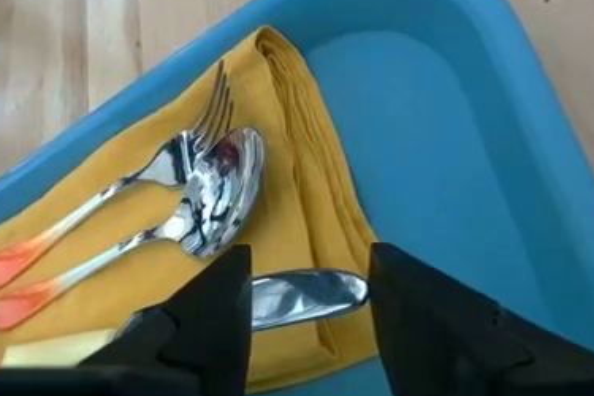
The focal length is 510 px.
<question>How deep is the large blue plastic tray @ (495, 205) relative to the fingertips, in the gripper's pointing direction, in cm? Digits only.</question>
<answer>3.4</answer>
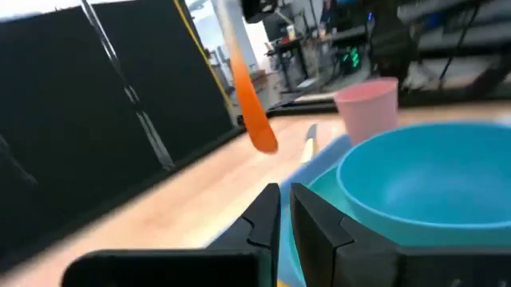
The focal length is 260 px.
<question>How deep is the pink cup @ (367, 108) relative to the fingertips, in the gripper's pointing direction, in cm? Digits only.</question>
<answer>22.4</answer>
